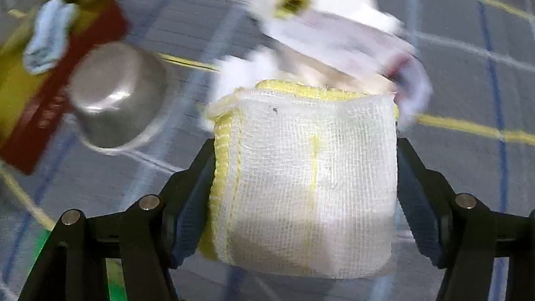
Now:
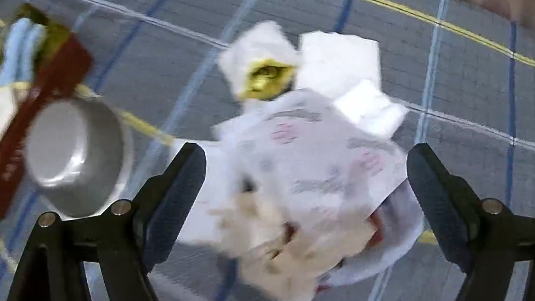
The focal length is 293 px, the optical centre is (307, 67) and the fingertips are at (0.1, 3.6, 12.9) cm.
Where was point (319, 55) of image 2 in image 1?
out of view
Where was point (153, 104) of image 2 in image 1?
[191, 46]
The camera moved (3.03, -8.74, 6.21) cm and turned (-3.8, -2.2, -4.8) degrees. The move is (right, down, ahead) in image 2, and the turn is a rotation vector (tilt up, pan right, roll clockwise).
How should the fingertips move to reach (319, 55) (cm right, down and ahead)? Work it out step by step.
Same point in image 1: out of view, so can't triangulate
Depth ≈ 24.7 cm
Right of the camera = (x − centre x) × depth ÷ focal length = (319 − 307) × 24.7 ÷ 293 = 1.0 cm
Down from the camera = (y − centre y) × depth ÷ focal length = (55 − 67) × 24.7 ÷ 293 = -1.0 cm
Offset = (right, down, depth) − fingertips = (1.0, -1.0, 24.7) − (0.1, 3.6, 12.9) = (0.9, -4.6, 11.8) cm
Between the fingers? no
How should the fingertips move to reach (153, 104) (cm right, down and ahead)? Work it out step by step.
Same point in image 1: (191, 46)
Lens distortion: too large to triangulate
Depth ≈ 24.2 cm
Right of the camera ≈ -14.2 cm
Down from the camera ≈ 3.4 cm
Offset = (right, down, depth) − fingertips = (-14.2, 3.4, 24.2) − (0.1, 3.6, 12.9) = (-14.3, -0.2, 11.3) cm
Between the fingers? no
